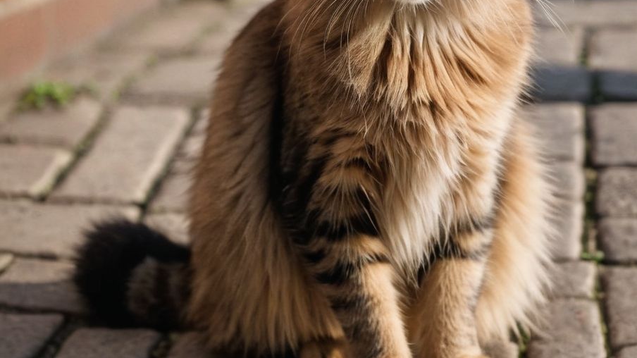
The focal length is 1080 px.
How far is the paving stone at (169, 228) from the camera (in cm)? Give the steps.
Edges: (144, 222), (188, 225)
Physical size: about 13.8 cm
Size in pixels = sqrt((188 - 144)^2 + (225 - 222)^2) = 44 px
Depth = focal length * physical size / size in pixels = 1080 * 13.8 / 44 = 338.7 cm
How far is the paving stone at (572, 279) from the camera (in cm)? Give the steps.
Edges: (552, 280), (596, 280)
Physical size: about 12.2 cm
Size in pixels = 596 - 552 = 44 px
Depth = focal length * physical size / size in pixels = 1080 * 12.2 / 44 = 299.5 cm
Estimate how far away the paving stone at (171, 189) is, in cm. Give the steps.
Edges: (149, 210), (193, 170)
Physical size: about 19.2 cm
Size in pixels = sqrt((193 - 149)^2 + (210 - 170)^2) = 59 px
Depth = focal length * physical size / size in pixels = 1080 * 19.2 / 59 = 351.5 cm
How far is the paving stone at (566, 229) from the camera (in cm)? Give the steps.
Edges: (569, 199), (565, 260)
Physical size: about 18.4 cm
Size in pixels = sqrt((569 - 565)^2 + (260 - 199)^2) = 61 px
Depth = focal length * physical size / size in pixels = 1080 * 18.4 / 61 = 325.8 cm
